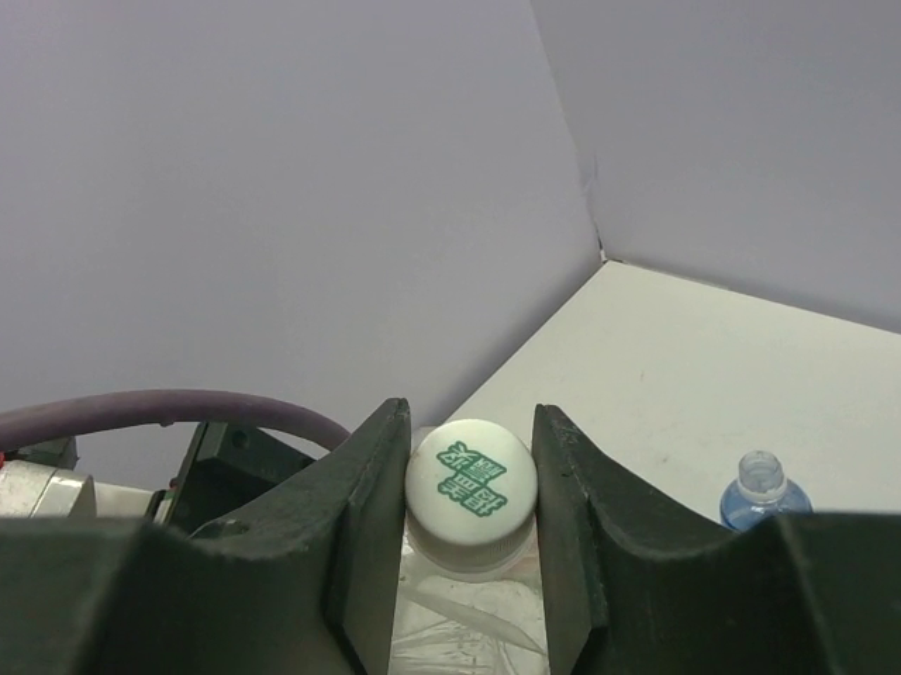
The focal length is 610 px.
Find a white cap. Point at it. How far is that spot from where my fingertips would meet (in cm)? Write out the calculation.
Where the fingertips would meet: at (470, 411), depth ≈ 14.9 cm
White cap: at (472, 470), depth ≈ 13.5 cm
Forward = object depth − fingertip depth = 13.5 − 14.9 = -1.4 cm
Right of the fingertips ≈ 0.1 cm
Down from the fingertips ≈ 1.1 cm
Straight-line distance = √(forward² + right² + down²) = √((-1.4)² + 0.1² + 1.1²) = 1.8 cm
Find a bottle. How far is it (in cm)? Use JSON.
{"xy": [762, 492], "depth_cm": 40.8}
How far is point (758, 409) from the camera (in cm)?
68.8
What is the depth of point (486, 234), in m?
0.806
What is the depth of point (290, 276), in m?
0.639
